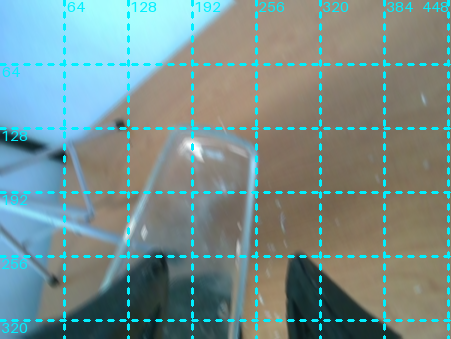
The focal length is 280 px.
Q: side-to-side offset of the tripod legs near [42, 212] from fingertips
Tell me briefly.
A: 273 mm to the left, more or less.
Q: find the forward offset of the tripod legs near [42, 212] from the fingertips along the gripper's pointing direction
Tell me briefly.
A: Around 252 mm to go.
